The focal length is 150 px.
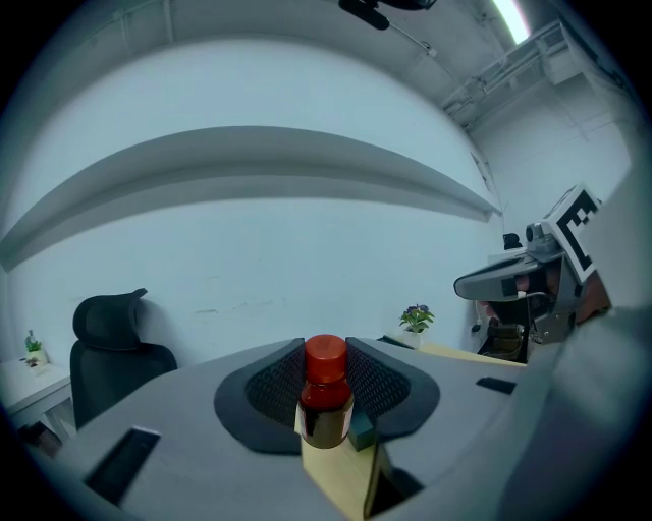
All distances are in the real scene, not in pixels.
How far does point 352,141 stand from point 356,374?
629 mm

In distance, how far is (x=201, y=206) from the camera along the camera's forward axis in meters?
0.401

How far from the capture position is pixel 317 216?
54.0cm

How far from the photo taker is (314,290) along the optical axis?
49.9 cm

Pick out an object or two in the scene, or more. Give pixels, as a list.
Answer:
- small dark bottle (324,412)

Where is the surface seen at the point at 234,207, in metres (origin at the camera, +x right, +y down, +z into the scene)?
(-0.291, -0.178, 0.441)

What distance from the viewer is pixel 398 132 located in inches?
22.14

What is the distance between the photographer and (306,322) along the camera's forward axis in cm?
47.6

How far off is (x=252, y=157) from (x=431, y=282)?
1000 mm

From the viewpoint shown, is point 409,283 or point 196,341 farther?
point 409,283

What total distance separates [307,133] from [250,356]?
0.561 m

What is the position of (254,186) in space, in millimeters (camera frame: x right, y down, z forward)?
(-242, -259, 471)

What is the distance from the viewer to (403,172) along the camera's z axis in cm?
67.2

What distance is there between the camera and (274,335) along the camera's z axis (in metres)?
0.436

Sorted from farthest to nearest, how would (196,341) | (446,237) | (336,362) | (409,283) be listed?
(446,237) → (409,283) → (196,341) → (336,362)

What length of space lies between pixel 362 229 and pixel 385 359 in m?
0.571

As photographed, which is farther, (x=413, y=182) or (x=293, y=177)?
(x=413, y=182)

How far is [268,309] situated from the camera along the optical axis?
1.446 ft
